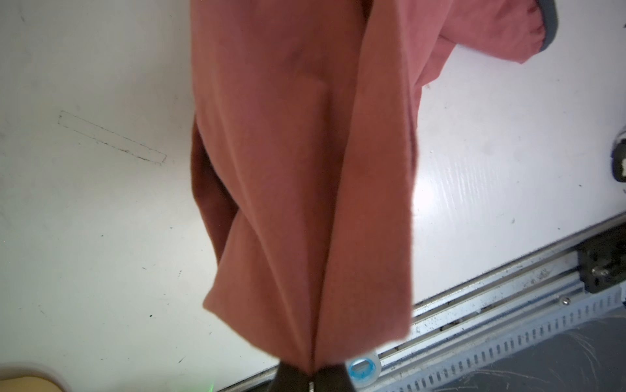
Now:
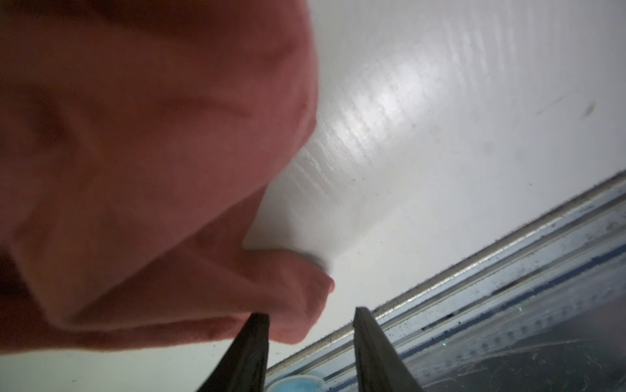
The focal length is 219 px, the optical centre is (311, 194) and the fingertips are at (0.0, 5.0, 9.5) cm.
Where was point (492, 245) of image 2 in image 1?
[480, 277]
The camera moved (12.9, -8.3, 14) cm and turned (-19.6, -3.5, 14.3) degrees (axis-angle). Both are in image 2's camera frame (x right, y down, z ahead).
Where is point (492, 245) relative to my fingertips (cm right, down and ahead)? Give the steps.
Same point in image 1: (480, 277)
Lens distortion: small, but non-square pixels can throw off triangulation
Estimated depth ≈ 13.1 cm
Right of the camera ≈ 10.8 cm
Down from the camera ≈ 2.9 cm
Offset = (right, down, depth) - fingertips = (10.8, 2.9, 13.1) - (0.0, 5.0, 9.5) = (10.8, -2.1, 3.6) cm
Between the fingers? no
